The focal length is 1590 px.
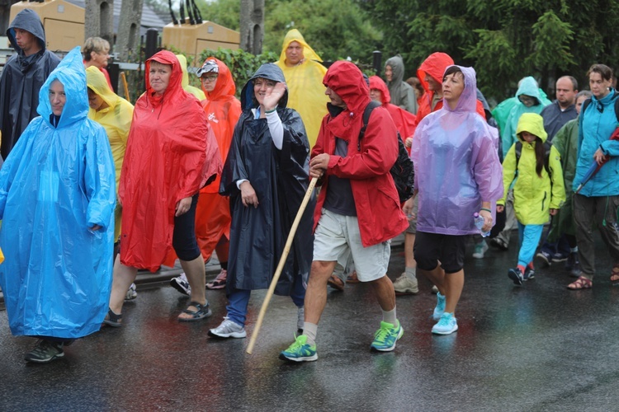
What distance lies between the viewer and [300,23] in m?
50.0

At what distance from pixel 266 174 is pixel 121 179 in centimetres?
121

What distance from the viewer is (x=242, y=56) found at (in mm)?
20002

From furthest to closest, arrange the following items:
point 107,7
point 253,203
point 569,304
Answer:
point 107,7, point 569,304, point 253,203

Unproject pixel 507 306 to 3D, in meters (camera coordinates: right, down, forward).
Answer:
(1.68, 0.85, 13.49)

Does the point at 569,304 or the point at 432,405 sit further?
the point at 569,304

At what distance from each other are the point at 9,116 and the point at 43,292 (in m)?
3.46

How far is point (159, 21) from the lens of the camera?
5255 centimetres

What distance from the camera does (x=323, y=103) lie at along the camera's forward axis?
16.8 m

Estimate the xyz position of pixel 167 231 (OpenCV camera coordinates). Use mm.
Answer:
(-1020, 180, 11397)

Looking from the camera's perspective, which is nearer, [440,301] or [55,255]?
[55,255]

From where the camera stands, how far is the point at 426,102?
47.9 ft

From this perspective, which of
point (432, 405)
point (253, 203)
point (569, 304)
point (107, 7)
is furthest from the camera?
point (107, 7)

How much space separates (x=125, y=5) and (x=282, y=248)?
506 inches

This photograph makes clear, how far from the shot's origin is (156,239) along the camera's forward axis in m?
11.4

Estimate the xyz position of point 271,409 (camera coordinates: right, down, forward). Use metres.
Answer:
(-0.21, 1.11, 8.62)

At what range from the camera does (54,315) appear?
9592mm

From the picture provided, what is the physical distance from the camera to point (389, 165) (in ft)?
32.9

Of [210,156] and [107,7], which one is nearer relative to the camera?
[210,156]

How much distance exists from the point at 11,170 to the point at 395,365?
2.74 m

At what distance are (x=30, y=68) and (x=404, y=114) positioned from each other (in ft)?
15.2

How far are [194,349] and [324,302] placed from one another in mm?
965

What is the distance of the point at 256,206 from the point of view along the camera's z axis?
11.0 metres
